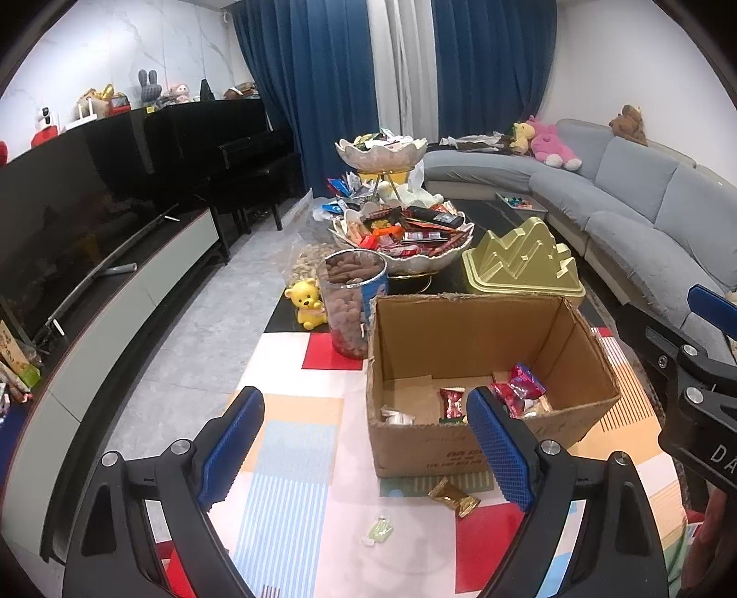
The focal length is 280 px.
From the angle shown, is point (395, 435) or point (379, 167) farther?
point (379, 167)

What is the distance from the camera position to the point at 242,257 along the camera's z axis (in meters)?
1.695

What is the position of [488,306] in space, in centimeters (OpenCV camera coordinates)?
(13.5, -0.7, 29.2)

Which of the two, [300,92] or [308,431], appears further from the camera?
[300,92]

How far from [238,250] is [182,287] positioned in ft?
2.096

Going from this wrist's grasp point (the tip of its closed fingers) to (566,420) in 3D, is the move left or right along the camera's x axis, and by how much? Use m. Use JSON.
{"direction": "right", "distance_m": 0.168}

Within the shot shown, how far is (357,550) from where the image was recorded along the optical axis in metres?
0.223

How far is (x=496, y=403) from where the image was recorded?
9.5cm

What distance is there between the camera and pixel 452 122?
2.046m

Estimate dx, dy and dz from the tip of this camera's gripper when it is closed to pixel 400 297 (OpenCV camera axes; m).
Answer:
(0.036, -0.051, 0.165)

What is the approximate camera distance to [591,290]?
1116 mm

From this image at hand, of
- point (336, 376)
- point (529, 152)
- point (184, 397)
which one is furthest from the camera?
point (529, 152)

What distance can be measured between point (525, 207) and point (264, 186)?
1.726 meters

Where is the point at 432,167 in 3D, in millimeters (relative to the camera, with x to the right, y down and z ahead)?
(439, -960, 1657)

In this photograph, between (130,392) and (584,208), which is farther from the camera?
(584,208)

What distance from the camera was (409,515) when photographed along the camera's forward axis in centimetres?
25.0

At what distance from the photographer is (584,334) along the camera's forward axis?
238 millimetres

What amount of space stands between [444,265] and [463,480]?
1.136 feet

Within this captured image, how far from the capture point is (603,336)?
404mm

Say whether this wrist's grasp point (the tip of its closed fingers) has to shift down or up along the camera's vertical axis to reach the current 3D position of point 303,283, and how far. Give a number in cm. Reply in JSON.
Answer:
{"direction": "up", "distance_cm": 8.6}

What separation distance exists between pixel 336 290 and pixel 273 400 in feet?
0.613

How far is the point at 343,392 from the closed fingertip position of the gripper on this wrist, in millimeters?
273

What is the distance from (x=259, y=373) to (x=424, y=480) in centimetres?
29.7

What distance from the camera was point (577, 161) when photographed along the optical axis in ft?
4.856

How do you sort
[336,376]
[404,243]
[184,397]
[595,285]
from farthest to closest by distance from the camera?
1. [595,285]
2. [184,397]
3. [404,243]
4. [336,376]

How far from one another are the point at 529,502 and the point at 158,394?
1.242 m

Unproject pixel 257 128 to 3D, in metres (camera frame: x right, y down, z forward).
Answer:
(-0.992, -1.695, 2.057)
